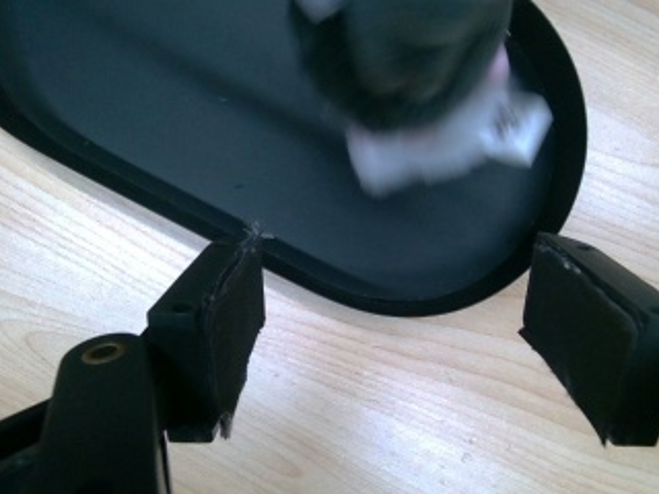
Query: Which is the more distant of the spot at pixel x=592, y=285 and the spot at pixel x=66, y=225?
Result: the spot at pixel x=66, y=225
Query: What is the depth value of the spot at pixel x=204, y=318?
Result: 7.1 centimeters
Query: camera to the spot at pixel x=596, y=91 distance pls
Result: 21.1 centimeters
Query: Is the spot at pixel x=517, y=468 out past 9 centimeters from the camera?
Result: yes
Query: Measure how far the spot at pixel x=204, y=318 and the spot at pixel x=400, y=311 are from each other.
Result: 15.4 centimeters
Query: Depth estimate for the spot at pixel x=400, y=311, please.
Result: 21.4 centimeters
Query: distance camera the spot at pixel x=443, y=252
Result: 21.8 centimeters
